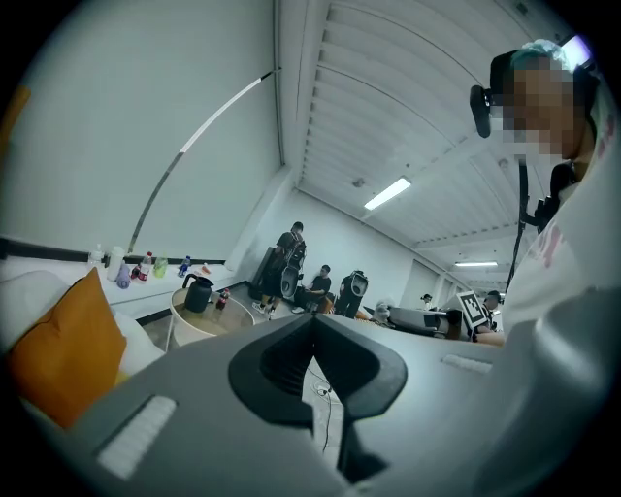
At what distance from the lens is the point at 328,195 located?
146.12 inches

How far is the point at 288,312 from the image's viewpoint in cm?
285.7

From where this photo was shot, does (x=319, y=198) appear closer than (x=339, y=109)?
No

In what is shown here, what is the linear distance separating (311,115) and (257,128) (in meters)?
0.900

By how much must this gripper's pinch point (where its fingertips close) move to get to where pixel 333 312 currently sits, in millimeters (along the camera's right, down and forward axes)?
(430, 1394, 2822)

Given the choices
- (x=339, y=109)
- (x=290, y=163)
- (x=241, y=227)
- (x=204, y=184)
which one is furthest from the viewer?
(x=290, y=163)

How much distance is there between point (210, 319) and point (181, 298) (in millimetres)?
279

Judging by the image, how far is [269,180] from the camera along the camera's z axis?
2.470 metres

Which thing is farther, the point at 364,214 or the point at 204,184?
the point at 364,214

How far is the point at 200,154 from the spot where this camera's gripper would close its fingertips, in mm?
1411

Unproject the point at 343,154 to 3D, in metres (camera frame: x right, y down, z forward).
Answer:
(0.529, -1.520, 2.228)

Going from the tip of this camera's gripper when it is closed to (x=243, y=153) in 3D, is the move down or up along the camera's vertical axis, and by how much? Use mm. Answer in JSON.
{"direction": "up", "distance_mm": 1075}

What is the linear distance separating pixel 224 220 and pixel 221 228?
0.113m

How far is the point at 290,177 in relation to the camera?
295.6 cm

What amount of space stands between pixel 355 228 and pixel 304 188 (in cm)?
171.9

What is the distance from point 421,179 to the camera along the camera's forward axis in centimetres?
183.6

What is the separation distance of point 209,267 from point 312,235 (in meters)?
2.422

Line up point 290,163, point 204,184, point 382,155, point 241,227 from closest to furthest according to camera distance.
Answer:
point 204,184 → point 382,155 → point 241,227 → point 290,163

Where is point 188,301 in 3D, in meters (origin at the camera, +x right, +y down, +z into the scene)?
(-0.716, 0.331, 0.664)

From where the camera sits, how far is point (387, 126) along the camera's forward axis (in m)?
1.413

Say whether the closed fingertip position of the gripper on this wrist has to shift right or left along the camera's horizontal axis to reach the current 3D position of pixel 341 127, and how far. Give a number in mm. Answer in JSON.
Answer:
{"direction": "right", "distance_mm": 397}

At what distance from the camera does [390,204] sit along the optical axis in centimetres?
288.2

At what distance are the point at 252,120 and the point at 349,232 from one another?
3.202m

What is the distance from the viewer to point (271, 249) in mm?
2886

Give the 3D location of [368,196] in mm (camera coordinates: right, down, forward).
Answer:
(1220, -1053, 3021)

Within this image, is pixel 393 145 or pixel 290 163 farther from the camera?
pixel 290 163

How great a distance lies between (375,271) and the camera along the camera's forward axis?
3.774 m
